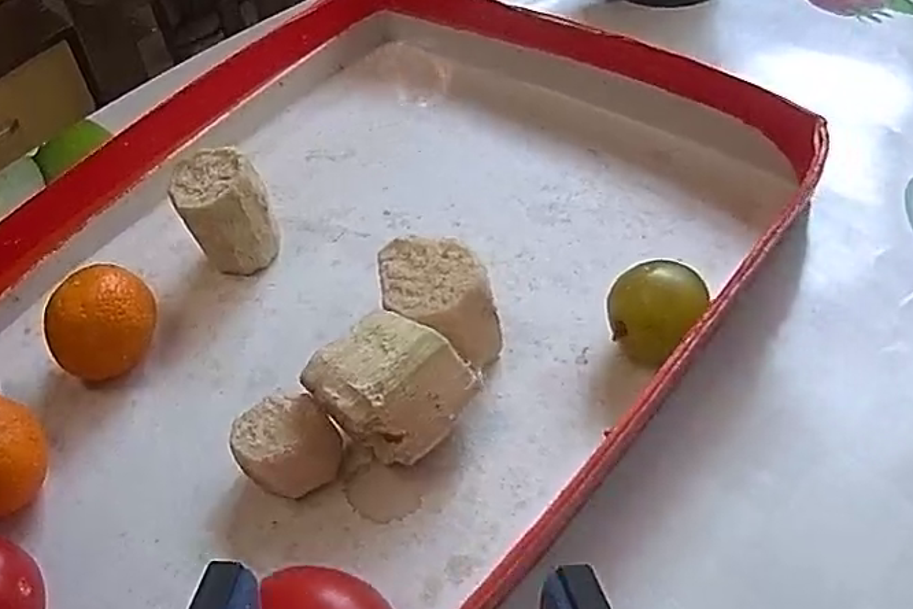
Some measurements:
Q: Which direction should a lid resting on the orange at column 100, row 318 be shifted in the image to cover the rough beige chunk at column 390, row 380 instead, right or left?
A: right
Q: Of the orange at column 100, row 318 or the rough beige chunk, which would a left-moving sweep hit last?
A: the orange
